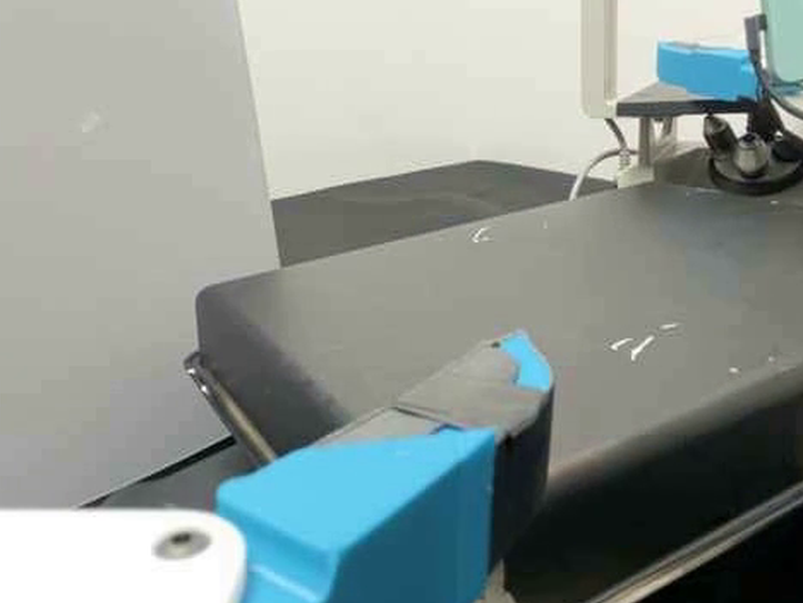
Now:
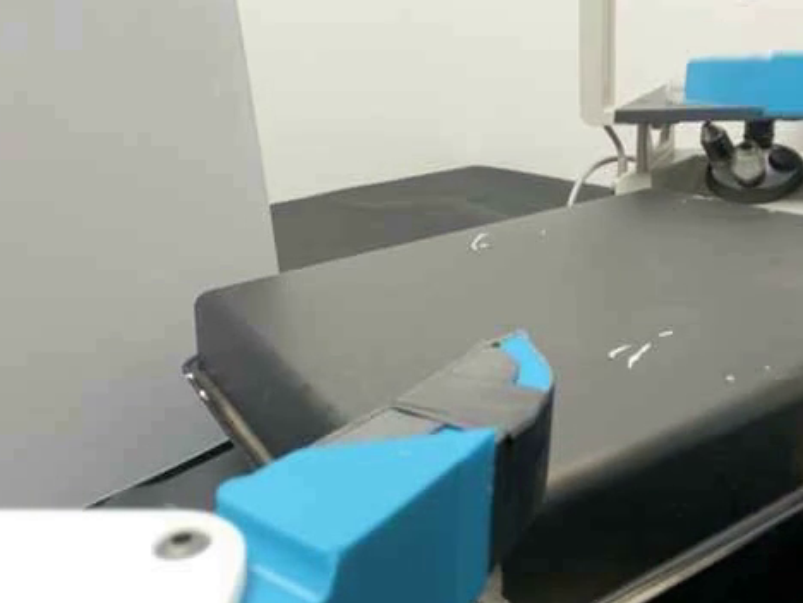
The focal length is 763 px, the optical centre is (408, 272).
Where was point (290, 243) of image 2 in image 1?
[291, 238]
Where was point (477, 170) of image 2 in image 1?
[479, 165]
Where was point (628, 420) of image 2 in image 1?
[631, 412]
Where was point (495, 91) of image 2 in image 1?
[496, 86]
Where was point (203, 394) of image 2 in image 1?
[205, 389]
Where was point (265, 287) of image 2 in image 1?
[266, 282]
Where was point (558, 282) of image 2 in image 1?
[560, 275]
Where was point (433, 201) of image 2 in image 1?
[434, 196]
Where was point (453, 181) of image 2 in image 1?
[455, 175]
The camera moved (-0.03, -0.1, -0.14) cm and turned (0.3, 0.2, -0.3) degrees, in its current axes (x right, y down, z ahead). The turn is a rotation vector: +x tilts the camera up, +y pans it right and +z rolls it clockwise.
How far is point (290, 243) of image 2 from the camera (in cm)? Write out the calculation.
In image 1: (291, 238)
Lens distortion: small
Corrected for the turn = (291, 238) rotated by (-0.3, -0.2, 0.3) degrees = (288, 241)
Disparity in x = 288 - 290 = -2 px, too small to triangulate
Depth ≈ 105.4 cm
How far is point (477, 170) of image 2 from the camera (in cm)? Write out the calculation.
In image 1: (479, 165)
Lens distortion: small
Corrected for the turn = (479, 165) rotated by (-0.3, -0.2, 0.3) degrees = (477, 169)
Disparity in y = 169 - 170 = -1 px, too small to triangulate
Depth ≈ 143.4 cm
